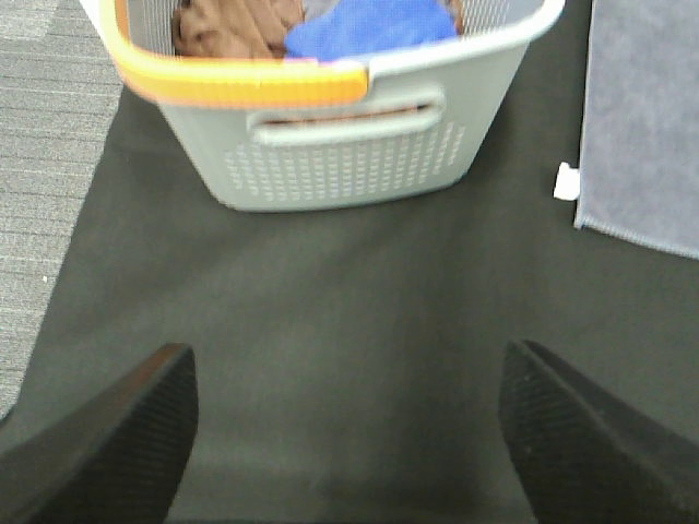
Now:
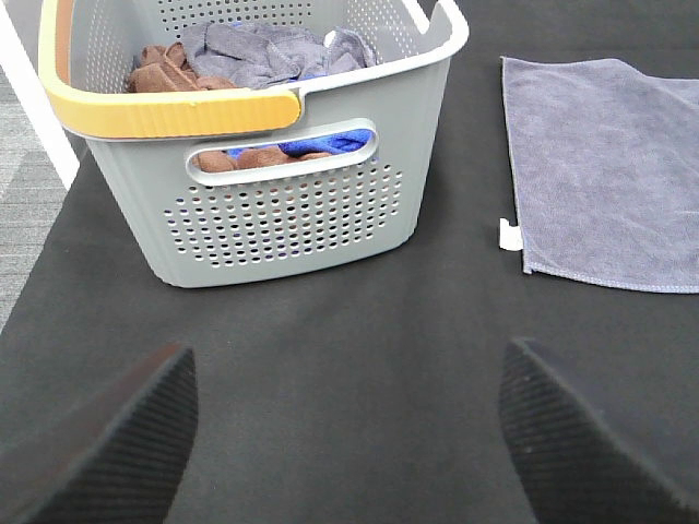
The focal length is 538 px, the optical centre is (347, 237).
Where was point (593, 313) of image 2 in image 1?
[633, 276]
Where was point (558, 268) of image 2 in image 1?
[610, 223]
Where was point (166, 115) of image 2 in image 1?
[231, 89]
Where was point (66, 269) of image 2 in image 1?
[129, 176]
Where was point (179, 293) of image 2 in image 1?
[234, 214]
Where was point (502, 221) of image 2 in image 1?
[563, 165]
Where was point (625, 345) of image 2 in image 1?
[656, 312]
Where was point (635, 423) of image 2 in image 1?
on the gripper
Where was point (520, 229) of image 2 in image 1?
[579, 176]
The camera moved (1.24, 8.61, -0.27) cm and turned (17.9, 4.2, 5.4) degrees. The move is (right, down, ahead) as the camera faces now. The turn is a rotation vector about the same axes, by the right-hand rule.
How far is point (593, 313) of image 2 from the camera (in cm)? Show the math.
Same point in image 1: (633, 276)
Lens distortion: small
Without the rotation = (633, 276) rotated by (-17.9, -4.2, -5.4) degrees = (611, 423)
Shift in y = 423 - 313 = 110 px
Pixels from centre = 423 - 237 = 186 px
Depth = (focal length * move down - pixels from centre * move ahead) / shift = (538 * 8.61 - 186 * (-0.27)) / 110 = (4632.18 - (-50.22)) / 110 = 4682.4 / 110 = 42.6 cm
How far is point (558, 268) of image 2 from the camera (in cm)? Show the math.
Same point in image 1: (610, 223)
Lens distortion: small
Without the rotation = (610, 223) rotated by (-17.9, -4.2, -5.4) degrees = (576, 369)
Shift in y = 369 - 268 = 101 px
Pixels from centre = 369 - 237 = 132 px
Depth = (focal length * move down - pixels from centre * move ahead) / shift = (538 * 8.61 - 132 * (-0.27)) / 101 = (4632.18 - (-35.64)) / 101 = 4667.82 / 101 = 46.2 cm
